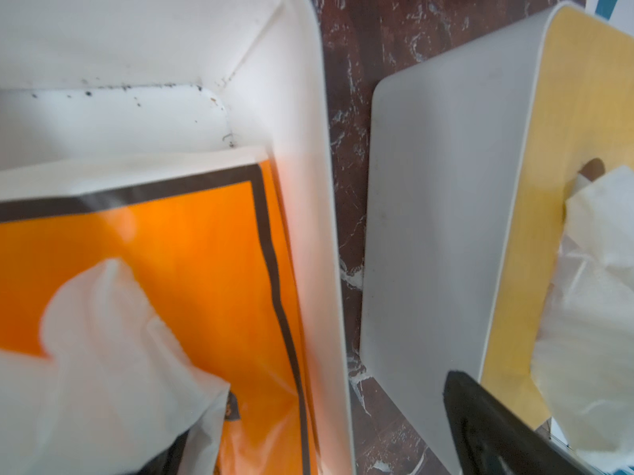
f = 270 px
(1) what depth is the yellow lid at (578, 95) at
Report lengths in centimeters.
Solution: 10
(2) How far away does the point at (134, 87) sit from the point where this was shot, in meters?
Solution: 0.11
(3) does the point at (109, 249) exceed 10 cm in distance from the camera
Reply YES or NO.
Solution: NO
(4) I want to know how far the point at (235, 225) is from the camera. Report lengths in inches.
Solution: 3
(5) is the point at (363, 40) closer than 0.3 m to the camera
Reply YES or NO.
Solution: YES
